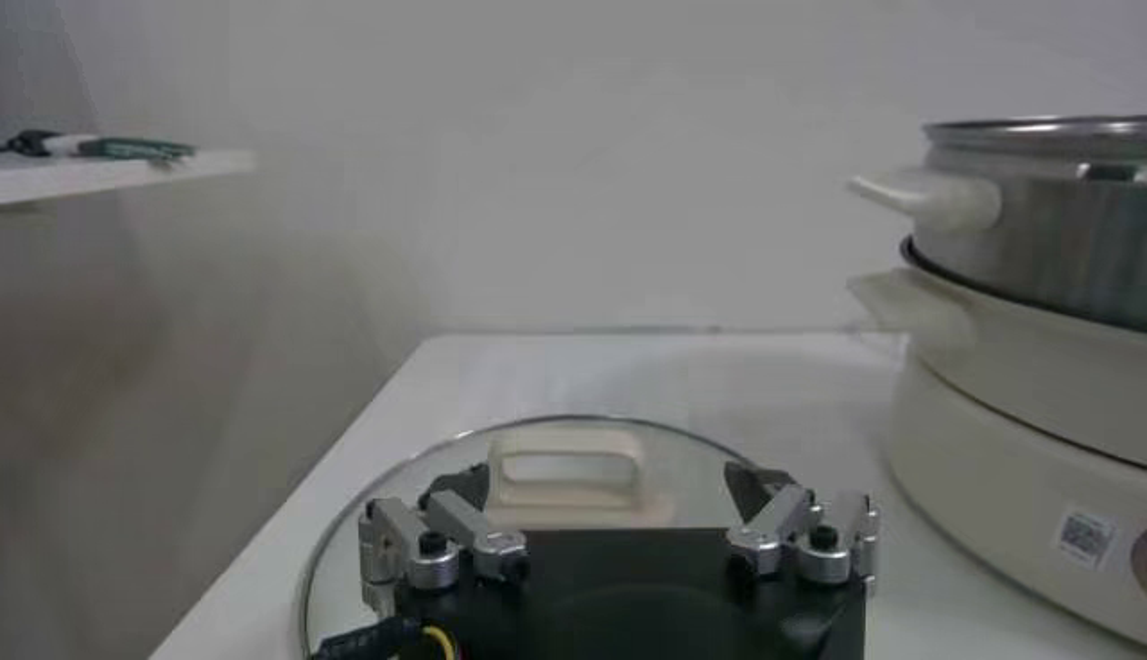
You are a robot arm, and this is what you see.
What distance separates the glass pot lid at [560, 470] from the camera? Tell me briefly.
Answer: Maybe 331 millimetres.
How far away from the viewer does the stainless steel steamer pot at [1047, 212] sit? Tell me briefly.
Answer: I'd estimate 244 millimetres.
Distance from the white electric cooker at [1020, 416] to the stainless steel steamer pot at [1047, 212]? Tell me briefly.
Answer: Just about 92 millimetres.
